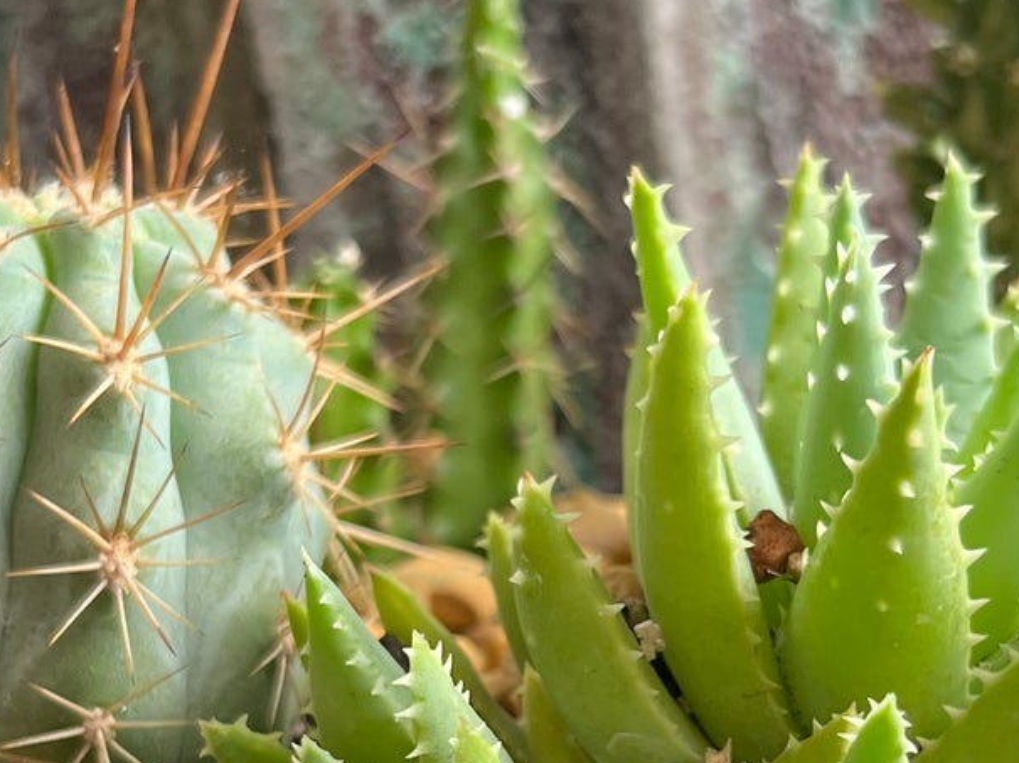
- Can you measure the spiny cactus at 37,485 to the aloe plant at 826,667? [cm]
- Approx. 9.3 cm.
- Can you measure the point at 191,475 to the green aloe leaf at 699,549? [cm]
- Approx. 6.5 cm.
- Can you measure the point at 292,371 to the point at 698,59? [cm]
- Approx. 14.6 cm.
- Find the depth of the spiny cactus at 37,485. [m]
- Approx. 0.346 m.
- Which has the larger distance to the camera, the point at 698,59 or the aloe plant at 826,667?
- The point at 698,59.
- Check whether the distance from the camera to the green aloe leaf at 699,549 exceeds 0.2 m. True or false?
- True.
